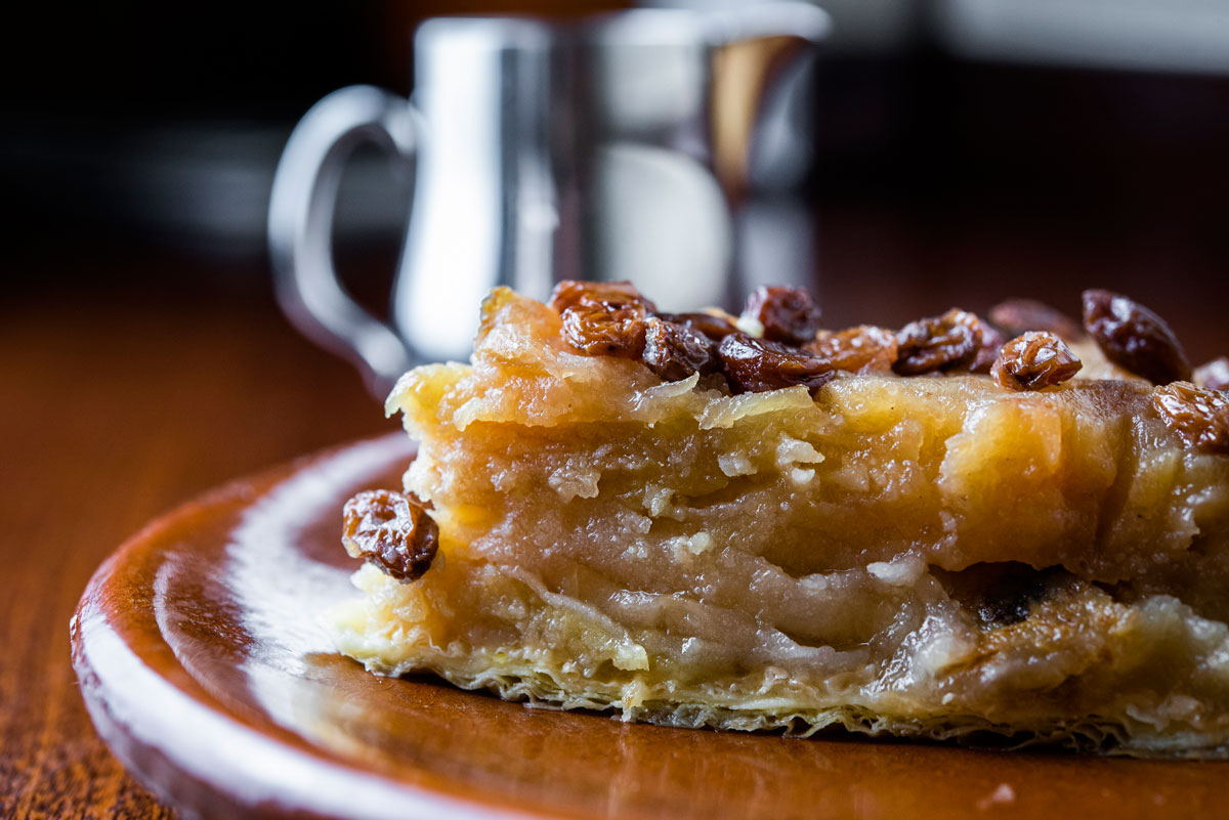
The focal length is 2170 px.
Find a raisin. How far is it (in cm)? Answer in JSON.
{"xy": [769, 364], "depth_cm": 23.4}
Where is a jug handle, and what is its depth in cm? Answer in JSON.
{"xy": [314, 223], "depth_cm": 41.6}
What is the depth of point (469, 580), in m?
0.239
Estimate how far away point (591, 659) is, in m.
0.235
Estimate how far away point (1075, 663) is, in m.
0.227
